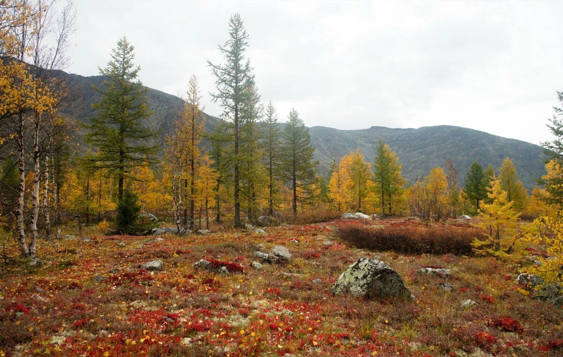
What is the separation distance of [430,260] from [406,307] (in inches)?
268

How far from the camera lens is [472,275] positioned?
10188mm

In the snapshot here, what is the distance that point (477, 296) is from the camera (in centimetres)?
797

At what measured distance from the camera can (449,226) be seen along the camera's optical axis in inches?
834

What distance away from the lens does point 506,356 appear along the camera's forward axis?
483 centimetres

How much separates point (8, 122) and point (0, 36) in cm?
644

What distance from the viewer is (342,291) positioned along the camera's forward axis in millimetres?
8344

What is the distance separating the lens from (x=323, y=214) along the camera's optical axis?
30047 mm

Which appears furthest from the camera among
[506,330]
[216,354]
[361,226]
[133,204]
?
[133,204]

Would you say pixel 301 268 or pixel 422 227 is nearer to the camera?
pixel 301 268

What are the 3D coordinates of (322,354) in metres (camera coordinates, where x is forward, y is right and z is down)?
(4.80, 0.74, 3.21)

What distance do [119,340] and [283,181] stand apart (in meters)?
27.8

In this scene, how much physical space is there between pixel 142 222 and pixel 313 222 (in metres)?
16.7

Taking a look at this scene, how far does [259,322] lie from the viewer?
591cm

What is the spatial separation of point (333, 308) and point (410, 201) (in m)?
30.2

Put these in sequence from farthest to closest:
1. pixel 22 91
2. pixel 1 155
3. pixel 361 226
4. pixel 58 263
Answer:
pixel 361 226 > pixel 1 155 > pixel 58 263 > pixel 22 91

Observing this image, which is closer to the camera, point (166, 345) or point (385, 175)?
point (166, 345)

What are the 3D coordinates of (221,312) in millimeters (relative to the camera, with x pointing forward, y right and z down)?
(6504, -1475, 3297)

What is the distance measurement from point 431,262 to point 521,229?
3.71m

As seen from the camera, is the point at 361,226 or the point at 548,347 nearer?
the point at 548,347

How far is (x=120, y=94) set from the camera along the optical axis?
22.7 m

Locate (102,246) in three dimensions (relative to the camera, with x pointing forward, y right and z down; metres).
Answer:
(15.11, -10.25, 3.87)

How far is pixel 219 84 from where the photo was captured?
22938mm
